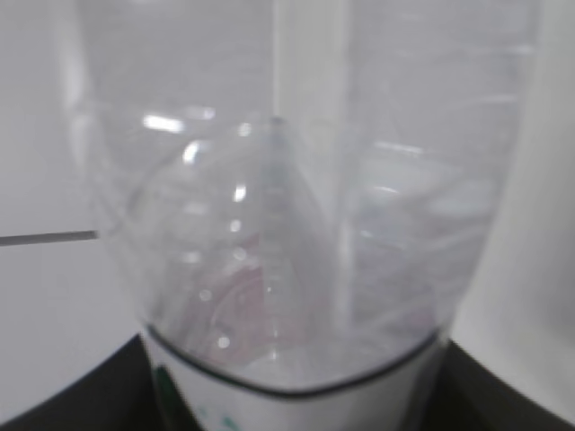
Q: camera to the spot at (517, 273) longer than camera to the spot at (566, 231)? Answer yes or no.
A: Yes
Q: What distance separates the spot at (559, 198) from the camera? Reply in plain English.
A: Relative to the camera, the spot at (559, 198) sits at a depth of 22.5 cm.
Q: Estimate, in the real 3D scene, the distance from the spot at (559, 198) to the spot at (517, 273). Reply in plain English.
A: The spot at (559, 198) and the spot at (517, 273) sit about 5.9 cm from each other.
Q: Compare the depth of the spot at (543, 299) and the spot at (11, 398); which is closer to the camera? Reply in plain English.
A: Of the spot at (543, 299) and the spot at (11, 398), the lower depth value goes to the spot at (543, 299).
